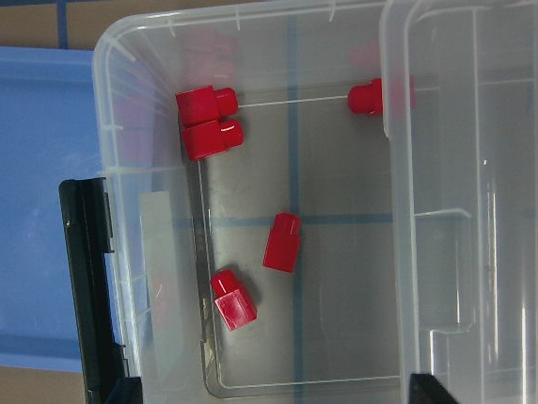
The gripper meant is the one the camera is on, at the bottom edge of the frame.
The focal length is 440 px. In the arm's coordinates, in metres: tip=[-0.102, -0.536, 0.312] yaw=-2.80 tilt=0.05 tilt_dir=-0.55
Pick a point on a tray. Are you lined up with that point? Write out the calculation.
Tray: at (12, 207)
Where the gripper would land: (262, 264)
Error right in the image ≈ -0.272 m
Error up in the image ≈ 0.059 m
Image right, in the arm's axes = (cos(yaw), sin(yaw)) = (cos(-2.80), sin(-2.80)) = (-0.942, -0.335)
Image up, in the arm's axes = (-sin(yaw), cos(yaw)) = (0.335, -0.942)
Move = error right × image right + error up × image up = -0.272 × (-0.942, -0.335) + 0.059 × (0.335, -0.942) = (0.276, 0.036) m
Target = tip + move = (-0.102, -0.536) + (0.276, 0.036) = (0.174, -0.500) m
Length of the move = √(0.276² + 0.036²) = 0.278 m
Lined up (within 0.02 m)? 0.278 ≥ 0.02, so no
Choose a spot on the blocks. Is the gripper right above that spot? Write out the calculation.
Blocks: at (281, 242)
Where the gripper would land: (262, 264)
Error right in the image ≈ 0.019 m
Error up in the image ≈ 0.022 m
Image right, in the arm's axes = (cos(yaw), sin(yaw)) = (cos(-2.80), sin(-2.80)) = (-0.942, -0.335)
Image up, in the arm's axes = (-sin(yaw), cos(yaw)) = (0.335, -0.942)
Move = error right × image right + error up × image up = 0.019 × (-0.942, -0.335) + 0.022 × (0.335, -0.942) = (-0.011, -0.027) m
Target = tip + move = (-0.102, -0.536) + (-0.011, -0.027) = (-0.113, -0.563) m
Length of the move = √((-0.011)² + (-0.027)²) = 0.029 m
Lined up (within 0.02 m)? 0.029 ≥ 0.02, so no
